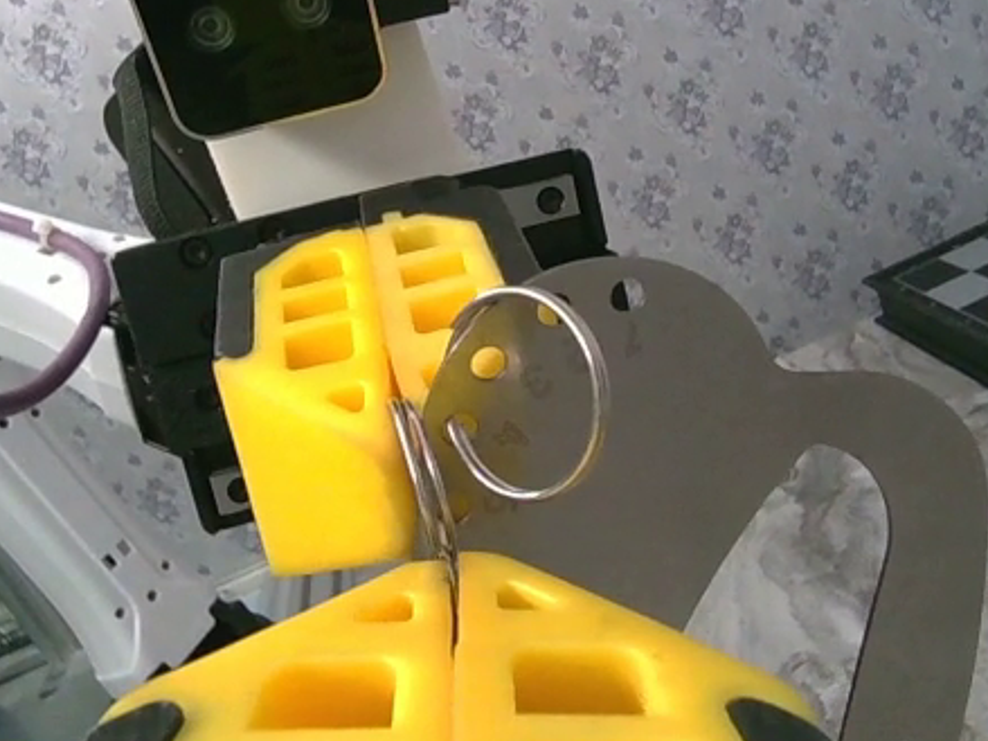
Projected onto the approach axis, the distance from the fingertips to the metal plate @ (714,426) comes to 1.7 centimeters.
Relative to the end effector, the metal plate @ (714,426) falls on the right.
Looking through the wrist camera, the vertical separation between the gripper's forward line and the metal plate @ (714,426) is 1.1 centimeters up.
